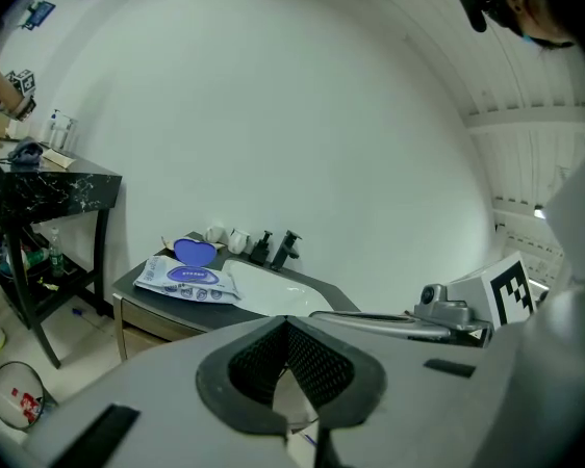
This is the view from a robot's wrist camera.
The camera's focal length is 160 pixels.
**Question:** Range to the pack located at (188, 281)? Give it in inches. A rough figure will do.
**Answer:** approximately 11 inches

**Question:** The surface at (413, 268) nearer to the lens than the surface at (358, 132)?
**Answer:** no

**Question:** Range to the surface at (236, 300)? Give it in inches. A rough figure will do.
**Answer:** approximately 13 inches

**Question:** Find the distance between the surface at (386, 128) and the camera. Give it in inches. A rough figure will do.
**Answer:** approximately 28 inches

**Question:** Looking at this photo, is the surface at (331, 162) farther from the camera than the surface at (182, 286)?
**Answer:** yes

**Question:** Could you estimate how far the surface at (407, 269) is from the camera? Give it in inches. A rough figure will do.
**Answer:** approximately 39 inches

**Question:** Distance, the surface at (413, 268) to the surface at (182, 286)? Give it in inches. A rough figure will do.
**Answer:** approximately 54 inches

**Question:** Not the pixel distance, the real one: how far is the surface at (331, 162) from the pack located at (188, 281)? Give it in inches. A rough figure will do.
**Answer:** approximately 28 inches

